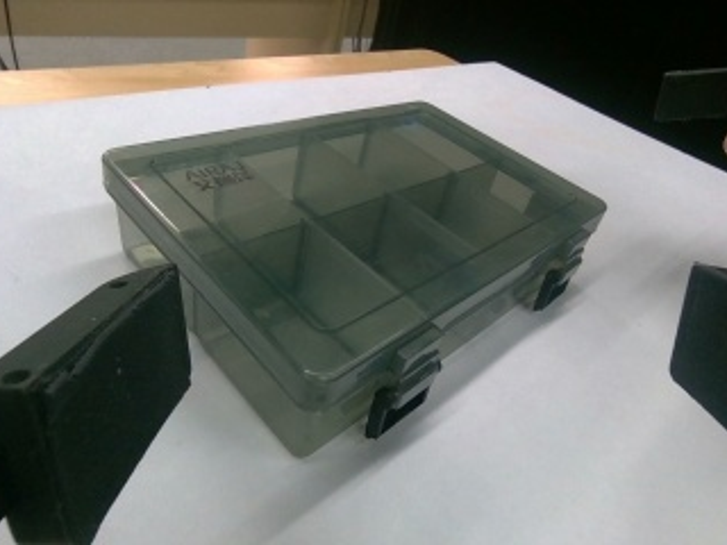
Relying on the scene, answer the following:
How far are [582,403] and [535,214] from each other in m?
0.09

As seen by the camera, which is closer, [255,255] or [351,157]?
[255,255]

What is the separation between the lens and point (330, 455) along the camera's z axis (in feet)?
0.54

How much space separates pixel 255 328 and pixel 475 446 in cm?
9.3

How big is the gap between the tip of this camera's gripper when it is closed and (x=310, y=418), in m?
0.06

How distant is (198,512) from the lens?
14.2cm

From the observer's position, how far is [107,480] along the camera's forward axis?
6.8 cm

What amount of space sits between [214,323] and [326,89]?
307 mm

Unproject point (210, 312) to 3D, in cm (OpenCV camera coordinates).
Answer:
(-5.1, 1.3, 16.6)

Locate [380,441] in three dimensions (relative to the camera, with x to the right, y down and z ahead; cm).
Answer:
(0.6, 5.9, 17.2)

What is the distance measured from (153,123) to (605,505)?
0.31 m

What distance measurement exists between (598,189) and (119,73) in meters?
0.40

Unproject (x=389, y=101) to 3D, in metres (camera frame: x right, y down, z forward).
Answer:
(0.023, -0.151, 0.434)

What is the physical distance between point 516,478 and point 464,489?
21 millimetres

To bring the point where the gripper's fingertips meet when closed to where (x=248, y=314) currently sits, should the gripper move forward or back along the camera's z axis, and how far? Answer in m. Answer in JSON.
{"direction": "forward", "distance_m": 0.035}

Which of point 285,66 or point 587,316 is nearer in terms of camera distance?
point 587,316

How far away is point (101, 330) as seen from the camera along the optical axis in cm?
6.8

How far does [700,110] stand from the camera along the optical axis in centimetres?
25.6

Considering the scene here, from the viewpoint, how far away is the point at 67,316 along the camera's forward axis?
7.0cm

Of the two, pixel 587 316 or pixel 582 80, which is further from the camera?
pixel 582 80

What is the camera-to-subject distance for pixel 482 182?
0.25m

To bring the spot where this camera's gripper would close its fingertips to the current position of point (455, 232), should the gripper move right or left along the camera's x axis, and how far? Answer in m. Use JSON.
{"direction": "right", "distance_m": 0.026}

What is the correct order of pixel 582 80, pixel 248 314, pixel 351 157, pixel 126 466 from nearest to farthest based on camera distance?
pixel 126 466, pixel 248 314, pixel 351 157, pixel 582 80

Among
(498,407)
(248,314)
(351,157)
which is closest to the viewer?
(248,314)

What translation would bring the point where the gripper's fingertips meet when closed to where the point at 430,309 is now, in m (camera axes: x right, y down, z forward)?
(0.009, 0.010, 0.053)

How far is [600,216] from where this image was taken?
0.811 ft

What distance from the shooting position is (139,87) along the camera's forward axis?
1.296ft
